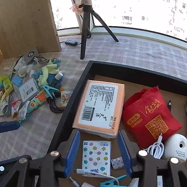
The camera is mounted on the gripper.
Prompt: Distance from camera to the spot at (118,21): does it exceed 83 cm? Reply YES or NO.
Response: NO

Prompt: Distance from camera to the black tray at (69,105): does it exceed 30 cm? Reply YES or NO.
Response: NO

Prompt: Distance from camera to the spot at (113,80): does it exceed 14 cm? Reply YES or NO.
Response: YES

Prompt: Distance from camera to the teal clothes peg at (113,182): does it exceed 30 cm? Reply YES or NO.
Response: NO

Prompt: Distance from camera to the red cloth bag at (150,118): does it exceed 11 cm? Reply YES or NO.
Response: YES

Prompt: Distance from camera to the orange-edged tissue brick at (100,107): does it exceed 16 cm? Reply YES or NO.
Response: YES

